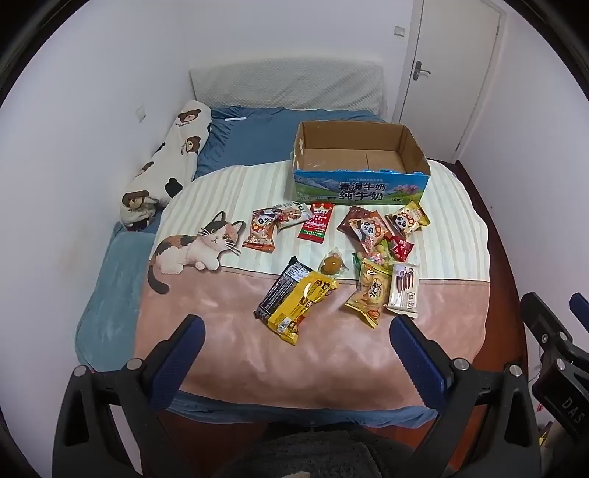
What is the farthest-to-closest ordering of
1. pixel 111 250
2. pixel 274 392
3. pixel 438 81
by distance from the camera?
pixel 438 81
pixel 111 250
pixel 274 392

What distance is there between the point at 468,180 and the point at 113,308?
8.547ft

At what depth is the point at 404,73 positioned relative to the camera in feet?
3.994

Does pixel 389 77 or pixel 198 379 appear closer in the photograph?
pixel 198 379

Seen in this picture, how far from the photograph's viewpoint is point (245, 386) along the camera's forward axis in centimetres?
35.0

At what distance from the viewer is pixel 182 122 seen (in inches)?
38.55

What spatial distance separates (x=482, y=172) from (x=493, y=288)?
1057 millimetres

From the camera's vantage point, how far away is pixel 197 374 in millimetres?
354

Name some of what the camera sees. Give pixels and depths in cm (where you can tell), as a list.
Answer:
- blanket (228, 330): 38.3 cm
- snacks (330, 258)
- yellow packet (300, 306)
- bed (228, 140)
- cardboard box (362, 161)

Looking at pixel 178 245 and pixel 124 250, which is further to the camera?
pixel 124 250

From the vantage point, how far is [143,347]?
0.362 metres

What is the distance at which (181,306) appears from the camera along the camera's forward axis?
40.2 centimetres

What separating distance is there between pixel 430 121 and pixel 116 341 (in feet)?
8.114

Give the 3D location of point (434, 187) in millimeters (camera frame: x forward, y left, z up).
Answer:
(469, -321, 152)

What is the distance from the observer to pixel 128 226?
2.662ft

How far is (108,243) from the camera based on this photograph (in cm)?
72.1

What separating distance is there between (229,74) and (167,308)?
1.648 m

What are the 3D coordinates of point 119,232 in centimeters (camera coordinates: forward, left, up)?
(77.1, 80.8, 7.7)
